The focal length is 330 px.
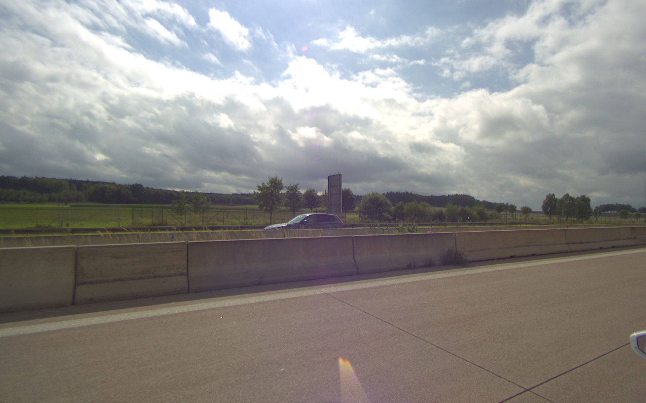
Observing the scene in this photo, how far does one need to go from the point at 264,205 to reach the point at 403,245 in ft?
165

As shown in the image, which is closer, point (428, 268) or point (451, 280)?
point (451, 280)

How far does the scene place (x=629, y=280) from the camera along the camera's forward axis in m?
6.84

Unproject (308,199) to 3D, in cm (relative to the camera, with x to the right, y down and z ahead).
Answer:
(-336, -89, 6690)

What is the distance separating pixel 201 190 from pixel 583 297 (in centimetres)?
4905

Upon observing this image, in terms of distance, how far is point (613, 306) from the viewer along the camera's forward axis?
5075 mm

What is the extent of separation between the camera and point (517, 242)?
35.5 feet

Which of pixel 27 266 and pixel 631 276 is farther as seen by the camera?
pixel 631 276

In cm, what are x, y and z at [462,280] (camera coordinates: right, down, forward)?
(275, 148, 664)

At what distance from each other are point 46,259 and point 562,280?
9.29 m

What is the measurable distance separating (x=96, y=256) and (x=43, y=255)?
2.07ft

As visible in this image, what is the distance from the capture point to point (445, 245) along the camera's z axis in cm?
887

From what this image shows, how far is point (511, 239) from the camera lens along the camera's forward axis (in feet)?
35.2

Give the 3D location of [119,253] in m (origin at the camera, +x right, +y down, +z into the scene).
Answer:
(-3.26, 0.75, 5.25)

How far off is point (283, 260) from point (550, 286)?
513 centimetres

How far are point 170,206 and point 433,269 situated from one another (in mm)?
45882

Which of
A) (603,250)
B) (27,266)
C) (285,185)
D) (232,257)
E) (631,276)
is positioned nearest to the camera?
(27,266)

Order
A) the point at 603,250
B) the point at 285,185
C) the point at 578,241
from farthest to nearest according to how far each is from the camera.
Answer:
the point at 285,185 → the point at 578,241 → the point at 603,250

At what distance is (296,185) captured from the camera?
6270cm

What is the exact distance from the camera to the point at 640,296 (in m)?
5.71

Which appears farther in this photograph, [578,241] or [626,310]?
[578,241]

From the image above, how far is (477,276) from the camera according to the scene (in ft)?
22.9

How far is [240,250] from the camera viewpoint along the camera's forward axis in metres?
6.23
